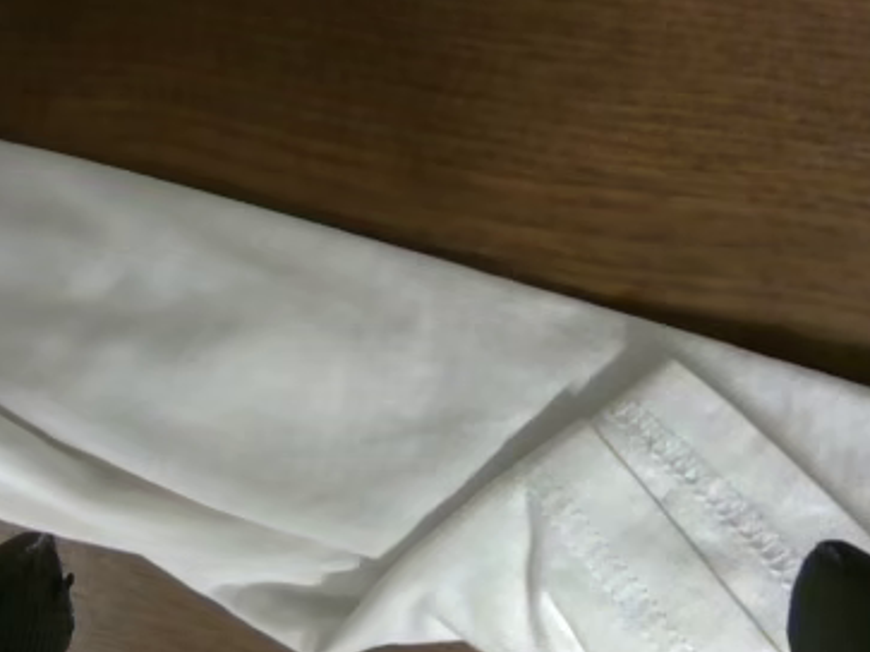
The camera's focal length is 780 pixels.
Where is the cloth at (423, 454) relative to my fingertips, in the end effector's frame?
left by 0.2 cm, down by 4.7 cm, forward by 8.9 cm
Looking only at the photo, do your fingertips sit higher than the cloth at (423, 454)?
no
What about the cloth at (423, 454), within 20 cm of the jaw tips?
yes
